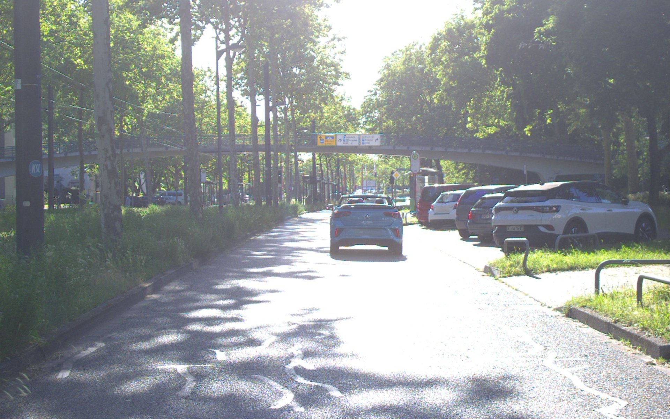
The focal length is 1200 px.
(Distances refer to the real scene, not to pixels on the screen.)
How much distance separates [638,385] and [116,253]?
11303 millimetres

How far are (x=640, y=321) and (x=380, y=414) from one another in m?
5.00

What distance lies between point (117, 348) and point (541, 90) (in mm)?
38463

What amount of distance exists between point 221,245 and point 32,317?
14699 millimetres

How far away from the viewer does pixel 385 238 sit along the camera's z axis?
28.0 m

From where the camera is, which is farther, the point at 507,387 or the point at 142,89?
the point at 142,89

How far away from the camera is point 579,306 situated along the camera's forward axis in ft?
48.1

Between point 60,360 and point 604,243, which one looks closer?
point 60,360

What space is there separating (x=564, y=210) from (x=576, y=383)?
1604 centimetres

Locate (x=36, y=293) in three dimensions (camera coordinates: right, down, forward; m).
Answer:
(-2.48, 0.73, 10.00)

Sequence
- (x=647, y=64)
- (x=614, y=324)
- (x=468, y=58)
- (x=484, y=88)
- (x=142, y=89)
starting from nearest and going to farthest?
(x=614, y=324) < (x=647, y=64) < (x=484, y=88) < (x=468, y=58) < (x=142, y=89)

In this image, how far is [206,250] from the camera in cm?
2445

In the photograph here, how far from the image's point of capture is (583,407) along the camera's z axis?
8.60 metres

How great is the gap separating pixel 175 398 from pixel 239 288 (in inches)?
377

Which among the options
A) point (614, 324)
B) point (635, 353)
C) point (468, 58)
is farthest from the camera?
point (468, 58)

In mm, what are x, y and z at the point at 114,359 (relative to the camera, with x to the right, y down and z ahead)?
(-1970, 1377, 10780)

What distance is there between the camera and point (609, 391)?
9.34 metres

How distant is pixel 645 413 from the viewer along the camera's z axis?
27.7ft

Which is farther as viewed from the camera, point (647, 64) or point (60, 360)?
point (647, 64)

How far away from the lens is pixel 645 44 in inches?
1239

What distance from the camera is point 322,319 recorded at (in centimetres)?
1422

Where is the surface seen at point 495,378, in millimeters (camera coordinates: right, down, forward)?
(1330, 1410, 9783)

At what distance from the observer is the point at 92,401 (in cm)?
864
